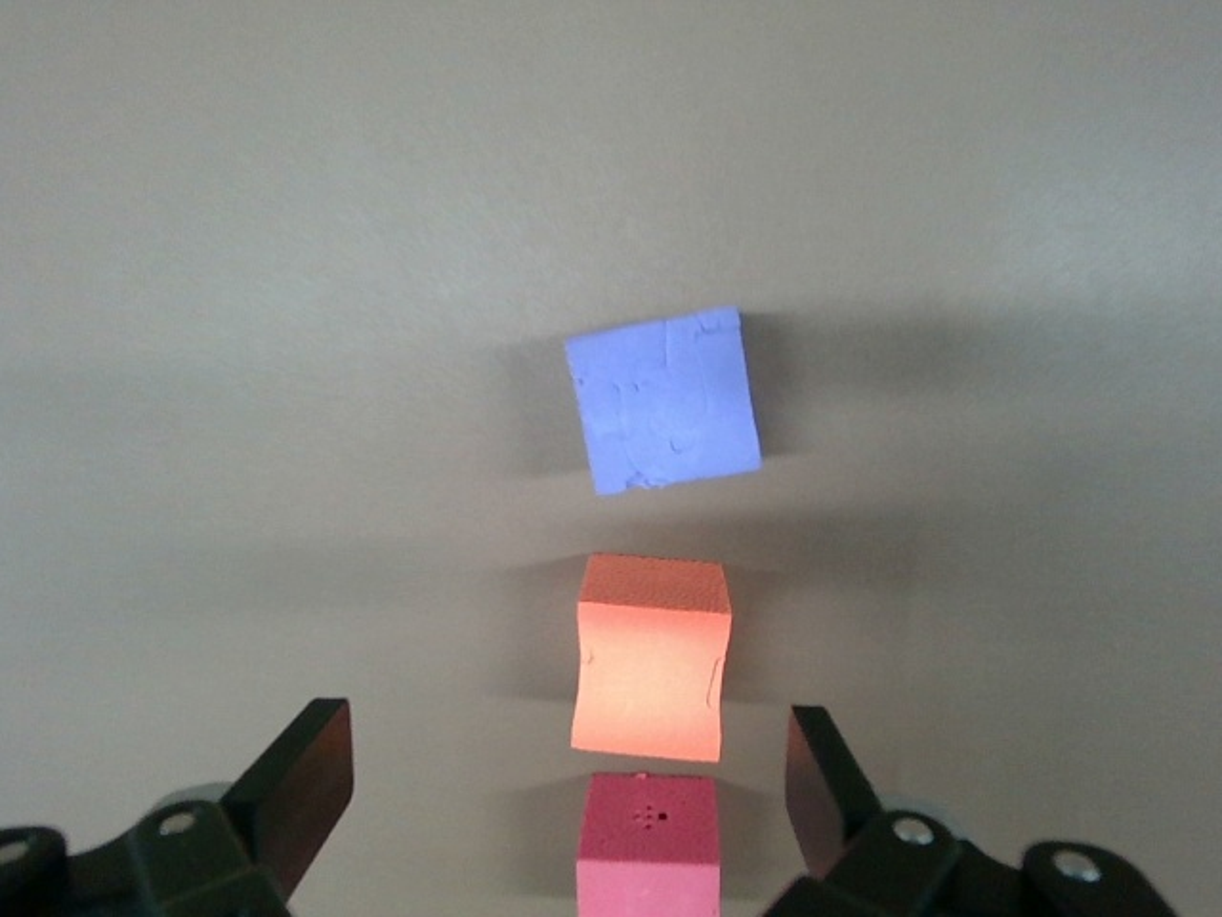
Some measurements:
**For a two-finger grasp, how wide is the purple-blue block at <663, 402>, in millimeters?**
approx. 61 mm

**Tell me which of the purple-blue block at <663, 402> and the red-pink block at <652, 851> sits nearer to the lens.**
the purple-blue block

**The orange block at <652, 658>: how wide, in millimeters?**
approx. 56 mm

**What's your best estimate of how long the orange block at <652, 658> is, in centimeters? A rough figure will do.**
approx. 8 cm

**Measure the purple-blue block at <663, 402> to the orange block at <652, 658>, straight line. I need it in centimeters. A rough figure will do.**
approx. 10 cm

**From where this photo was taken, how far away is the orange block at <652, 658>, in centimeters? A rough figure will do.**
approx. 29 cm

